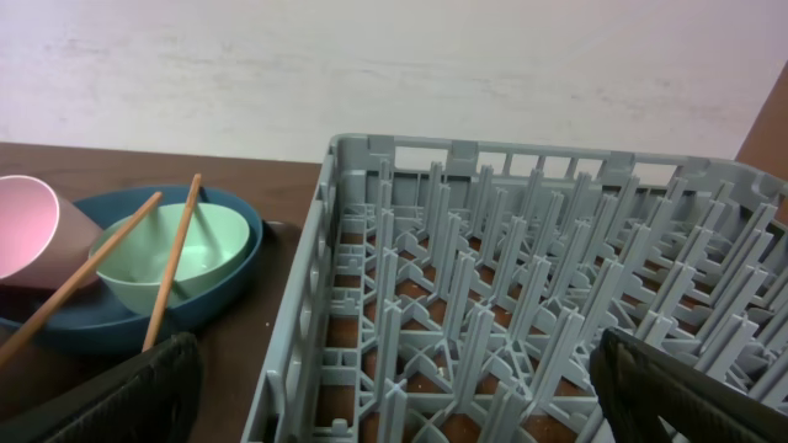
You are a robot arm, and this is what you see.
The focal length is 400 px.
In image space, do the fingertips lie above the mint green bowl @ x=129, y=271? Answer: No.
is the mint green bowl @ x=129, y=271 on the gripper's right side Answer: No
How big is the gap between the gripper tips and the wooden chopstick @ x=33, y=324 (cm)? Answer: Approximately 25.3 centimeters.
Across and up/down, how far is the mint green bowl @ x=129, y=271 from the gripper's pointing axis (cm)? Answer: To line the gripper up with the mint green bowl @ x=129, y=271 in its own frame, it should move 22.5 centimeters to the left and 11.0 centimeters down.
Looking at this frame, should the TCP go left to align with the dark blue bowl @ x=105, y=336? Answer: Yes
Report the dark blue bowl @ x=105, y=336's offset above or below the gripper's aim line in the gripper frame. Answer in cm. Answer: The gripper's vertical error to the dark blue bowl @ x=105, y=336, expressed in its own frame, is 10.3 centimeters down.
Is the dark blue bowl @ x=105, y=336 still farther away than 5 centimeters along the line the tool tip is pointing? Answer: Yes
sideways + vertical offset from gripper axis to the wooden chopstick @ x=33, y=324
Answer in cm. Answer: It's 21.1 centimeters to the left and 8.2 centimeters down.
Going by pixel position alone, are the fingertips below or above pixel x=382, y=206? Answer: The fingertips appear below pixel x=382, y=206 in the frame.
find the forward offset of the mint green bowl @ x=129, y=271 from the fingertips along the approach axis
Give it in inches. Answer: 8.6 inches more.
